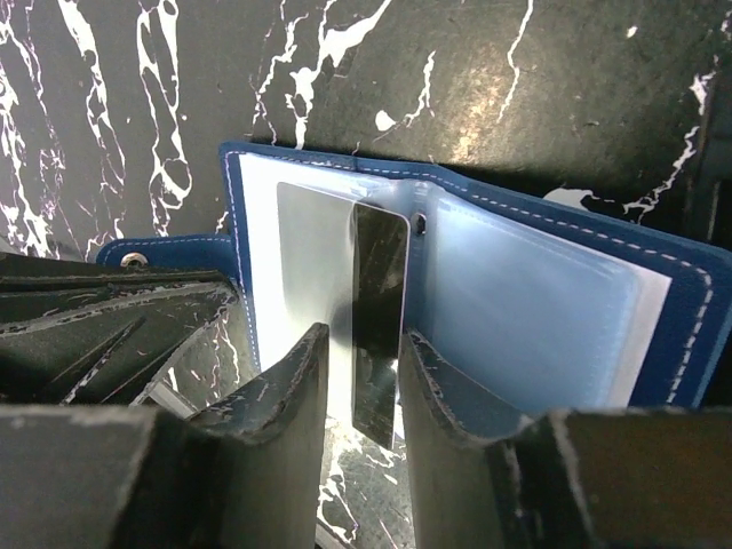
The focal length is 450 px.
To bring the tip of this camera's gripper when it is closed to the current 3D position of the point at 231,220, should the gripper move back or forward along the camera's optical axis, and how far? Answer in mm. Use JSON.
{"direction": "forward", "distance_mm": 20}

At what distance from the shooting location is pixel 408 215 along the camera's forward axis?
127 mm

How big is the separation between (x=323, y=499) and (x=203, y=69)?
19.9 cm

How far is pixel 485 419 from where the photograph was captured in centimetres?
7.5

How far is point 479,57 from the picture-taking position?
11.1cm

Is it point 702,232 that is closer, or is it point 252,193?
point 702,232

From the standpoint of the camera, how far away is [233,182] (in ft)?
0.53

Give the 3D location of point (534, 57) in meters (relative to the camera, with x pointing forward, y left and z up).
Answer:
(0.105, -0.039, 0.052)

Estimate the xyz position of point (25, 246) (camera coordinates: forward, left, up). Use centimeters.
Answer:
(31.1, 24.2, 2.3)

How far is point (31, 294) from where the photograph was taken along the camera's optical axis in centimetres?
14.2

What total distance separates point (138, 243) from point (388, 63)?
0.12 m

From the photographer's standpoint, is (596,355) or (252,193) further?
(252,193)

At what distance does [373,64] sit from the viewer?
4.99 inches

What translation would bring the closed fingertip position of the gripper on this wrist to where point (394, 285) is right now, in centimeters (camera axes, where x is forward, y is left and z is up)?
(-1.3, -0.9, 1.8)

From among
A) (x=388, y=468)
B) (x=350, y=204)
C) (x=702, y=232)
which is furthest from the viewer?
(x=388, y=468)

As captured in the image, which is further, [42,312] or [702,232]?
[42,312]

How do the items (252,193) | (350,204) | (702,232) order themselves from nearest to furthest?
(702,232)
(350,204)
(252,193)

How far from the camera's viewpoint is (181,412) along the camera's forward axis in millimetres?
268

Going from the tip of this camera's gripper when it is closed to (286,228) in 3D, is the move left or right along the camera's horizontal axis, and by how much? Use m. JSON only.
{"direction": "left", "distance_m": 0.027}

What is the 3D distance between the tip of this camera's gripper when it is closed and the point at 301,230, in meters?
0.04

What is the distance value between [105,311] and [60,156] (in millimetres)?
141

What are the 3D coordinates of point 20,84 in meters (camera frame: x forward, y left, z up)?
(0.236, 0.186, 0.104)

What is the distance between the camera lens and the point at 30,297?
0.14 meters

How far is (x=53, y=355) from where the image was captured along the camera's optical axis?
0.15 metres

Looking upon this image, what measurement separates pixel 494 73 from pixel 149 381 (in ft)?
0.53

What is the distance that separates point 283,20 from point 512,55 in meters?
0.07

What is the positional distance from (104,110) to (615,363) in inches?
8.94
